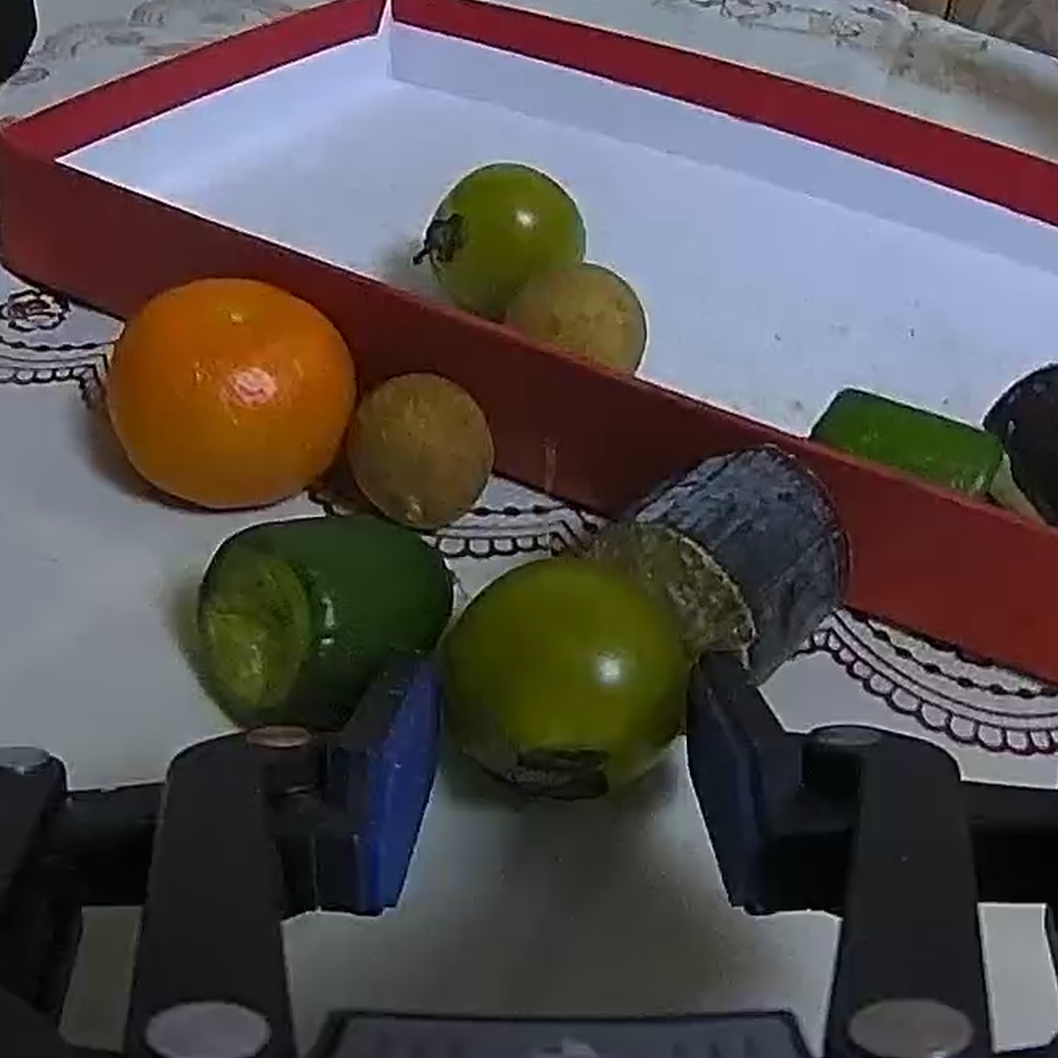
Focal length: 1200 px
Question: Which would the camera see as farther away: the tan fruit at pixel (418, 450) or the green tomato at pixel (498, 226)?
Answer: The green tomato

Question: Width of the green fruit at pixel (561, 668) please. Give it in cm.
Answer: Approx. 2.9 cm

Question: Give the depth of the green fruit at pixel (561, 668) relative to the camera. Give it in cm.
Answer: Approx. 13.4 cm

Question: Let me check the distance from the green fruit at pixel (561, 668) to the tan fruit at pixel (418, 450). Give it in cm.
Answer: Approx. 7.4 cm

